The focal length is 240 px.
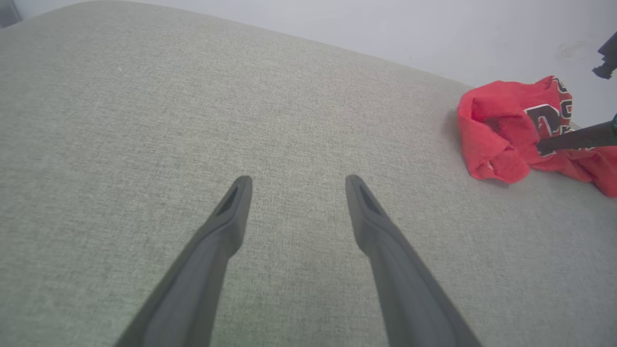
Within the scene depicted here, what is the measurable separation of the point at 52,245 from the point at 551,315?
1.044 feet

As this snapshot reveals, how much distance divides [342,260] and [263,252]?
0.160ft

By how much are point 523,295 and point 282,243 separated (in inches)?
7.03

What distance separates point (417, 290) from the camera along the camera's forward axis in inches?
2.26

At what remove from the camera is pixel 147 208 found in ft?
0.453

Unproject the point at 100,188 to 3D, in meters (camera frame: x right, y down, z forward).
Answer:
(-0.123, 0.014, 0.139)

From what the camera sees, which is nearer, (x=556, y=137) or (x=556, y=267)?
(x=556, y=267)

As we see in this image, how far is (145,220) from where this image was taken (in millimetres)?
134

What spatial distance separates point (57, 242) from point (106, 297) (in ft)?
0.136

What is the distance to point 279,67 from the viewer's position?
27.8 centimetres

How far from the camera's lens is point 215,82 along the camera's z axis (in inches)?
8.94

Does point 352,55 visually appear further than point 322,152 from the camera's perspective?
Yes

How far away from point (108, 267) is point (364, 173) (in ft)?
0.568

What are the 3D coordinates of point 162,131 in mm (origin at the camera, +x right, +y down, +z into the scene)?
(-107, -25, 174)

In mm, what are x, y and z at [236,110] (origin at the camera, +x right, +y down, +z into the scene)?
(-60, -48, 207)

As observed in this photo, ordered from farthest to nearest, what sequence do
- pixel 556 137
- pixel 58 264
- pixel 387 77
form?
pixel 387 77, pixel 556 137, pixel 58 264

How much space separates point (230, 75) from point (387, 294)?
0.240 metres

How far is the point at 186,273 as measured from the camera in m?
0.060

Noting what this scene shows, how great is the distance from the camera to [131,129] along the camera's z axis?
6.64 inches

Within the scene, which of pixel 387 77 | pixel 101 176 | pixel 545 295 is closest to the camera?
pixel 101 176

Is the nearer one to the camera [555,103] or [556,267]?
[556,267]

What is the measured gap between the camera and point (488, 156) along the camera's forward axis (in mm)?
214

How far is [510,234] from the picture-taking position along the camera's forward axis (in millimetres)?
191
